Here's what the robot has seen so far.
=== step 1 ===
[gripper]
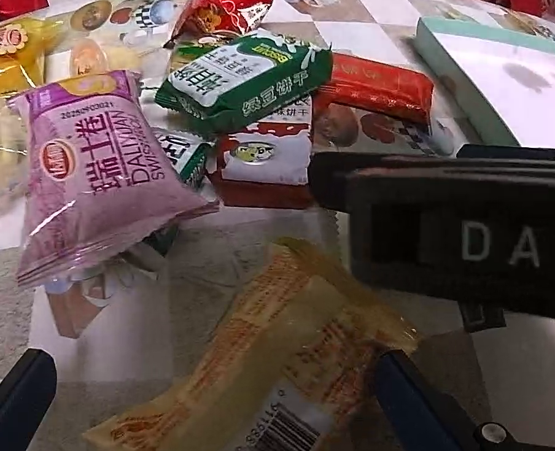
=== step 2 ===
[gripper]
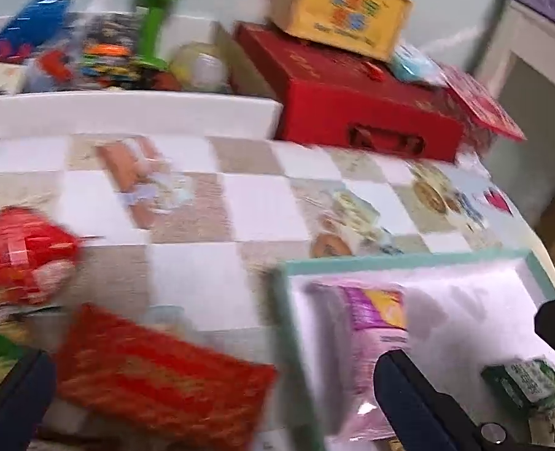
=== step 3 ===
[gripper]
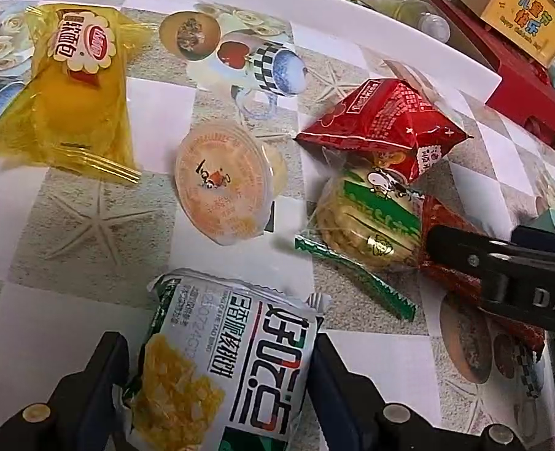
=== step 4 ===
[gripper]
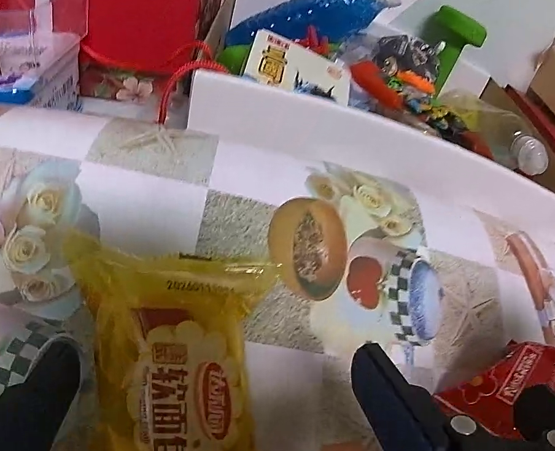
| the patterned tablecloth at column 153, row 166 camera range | 17.0 centimeters |
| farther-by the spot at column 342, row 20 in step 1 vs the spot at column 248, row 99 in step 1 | 13.9 centimeters |
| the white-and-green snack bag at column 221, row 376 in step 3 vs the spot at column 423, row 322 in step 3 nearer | The white-and-green snack bag at column 221, row 376 in step 3 |
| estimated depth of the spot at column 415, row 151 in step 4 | 24.2 centimeters |
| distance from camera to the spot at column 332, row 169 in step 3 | 19.8 centimeters |
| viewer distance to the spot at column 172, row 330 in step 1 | 13.7 centimeters |
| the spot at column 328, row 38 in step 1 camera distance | 27.7 centimeters |
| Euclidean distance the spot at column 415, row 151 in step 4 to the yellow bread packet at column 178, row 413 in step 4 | 22.2 centimeters |
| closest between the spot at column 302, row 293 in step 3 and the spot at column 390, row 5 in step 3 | The spot at column 302, row 293 in step 3 |
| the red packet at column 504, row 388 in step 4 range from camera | 13.3 centimeters |
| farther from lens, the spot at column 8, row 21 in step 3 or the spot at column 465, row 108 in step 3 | The spot at column 465, row 108 in step 3 |
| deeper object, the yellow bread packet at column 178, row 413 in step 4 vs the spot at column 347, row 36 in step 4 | The spot at column 347, row 36 in step 4 |
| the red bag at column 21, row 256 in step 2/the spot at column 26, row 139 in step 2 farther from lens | The spot at column 26, row 139 in step 2 |
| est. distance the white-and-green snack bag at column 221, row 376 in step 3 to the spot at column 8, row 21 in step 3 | 25.3 centimeters |
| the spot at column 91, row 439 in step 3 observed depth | 6.8 centimeters |
